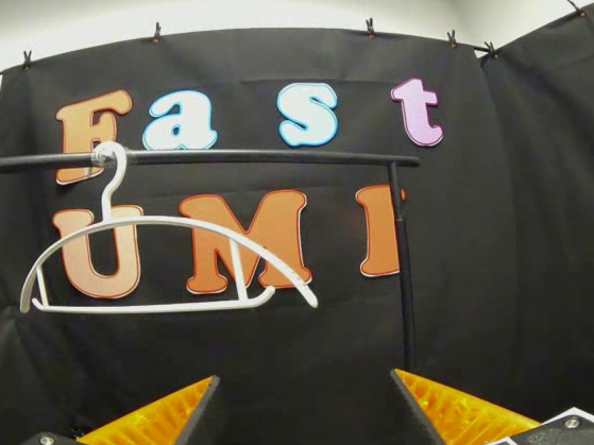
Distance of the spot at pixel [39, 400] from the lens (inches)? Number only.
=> 29.8
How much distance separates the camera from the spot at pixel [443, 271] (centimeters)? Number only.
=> 114.5
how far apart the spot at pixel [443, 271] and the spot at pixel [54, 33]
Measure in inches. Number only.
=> 82.5
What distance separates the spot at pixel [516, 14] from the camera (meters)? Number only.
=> 1.527
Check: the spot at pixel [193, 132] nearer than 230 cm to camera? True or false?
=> True
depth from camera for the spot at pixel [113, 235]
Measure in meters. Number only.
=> 0.959
